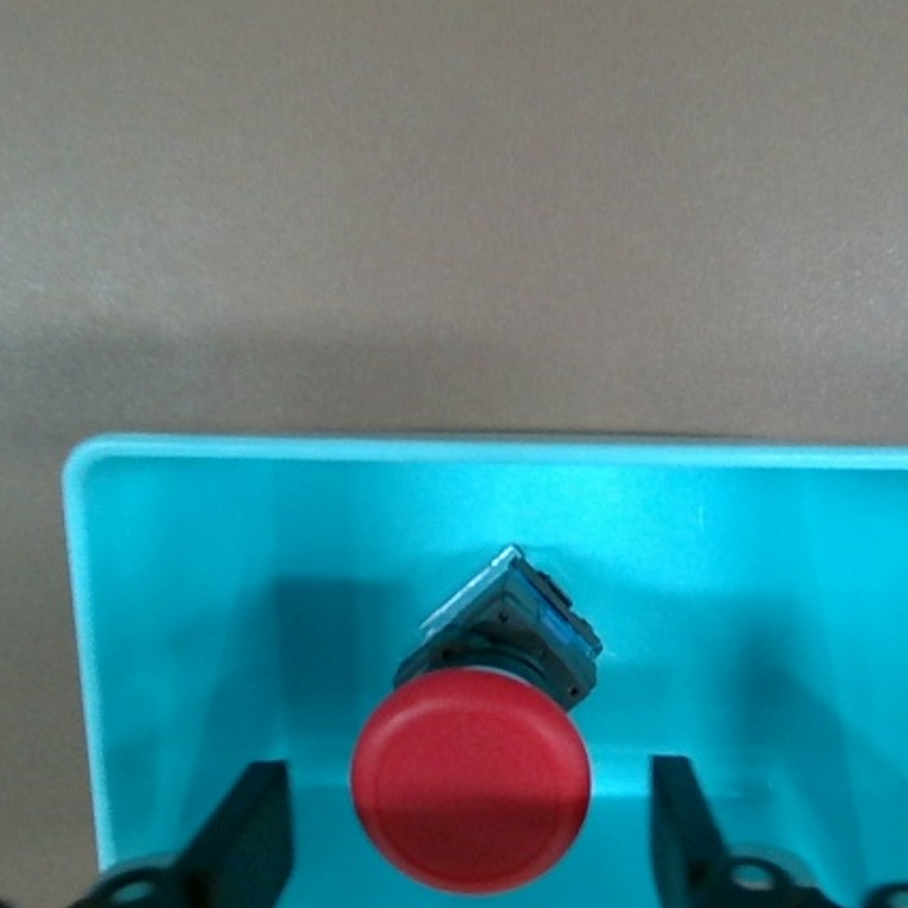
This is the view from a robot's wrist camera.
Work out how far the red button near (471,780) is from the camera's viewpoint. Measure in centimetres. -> 12.7
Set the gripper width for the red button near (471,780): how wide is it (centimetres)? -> 3.6
